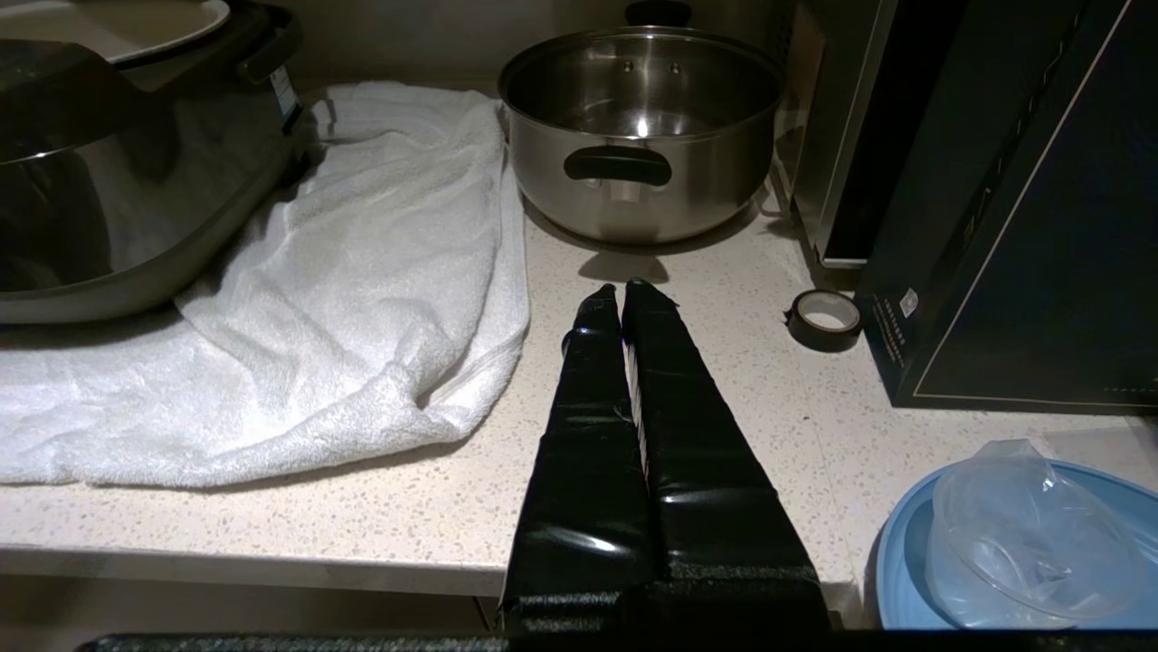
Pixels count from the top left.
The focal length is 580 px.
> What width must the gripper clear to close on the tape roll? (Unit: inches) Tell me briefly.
Around 2.1 inches across.
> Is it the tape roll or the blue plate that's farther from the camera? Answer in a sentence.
The tape roll is further away.
